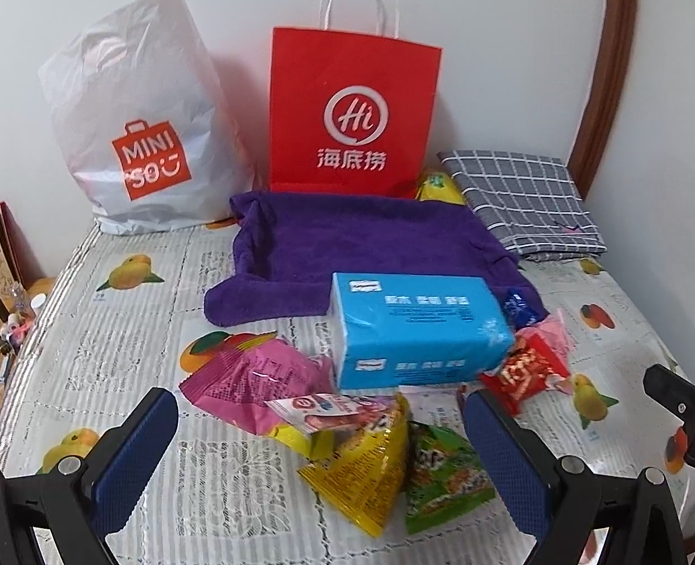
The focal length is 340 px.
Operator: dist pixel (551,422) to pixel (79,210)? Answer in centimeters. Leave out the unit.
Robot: 79
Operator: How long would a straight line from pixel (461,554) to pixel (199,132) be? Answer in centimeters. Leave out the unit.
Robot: 48
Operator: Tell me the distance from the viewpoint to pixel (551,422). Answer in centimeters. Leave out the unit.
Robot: 27
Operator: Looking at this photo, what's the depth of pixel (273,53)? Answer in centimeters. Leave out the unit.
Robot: 35
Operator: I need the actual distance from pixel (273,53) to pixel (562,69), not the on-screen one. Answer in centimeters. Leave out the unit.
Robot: 60
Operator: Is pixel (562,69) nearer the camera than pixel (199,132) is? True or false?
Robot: False.
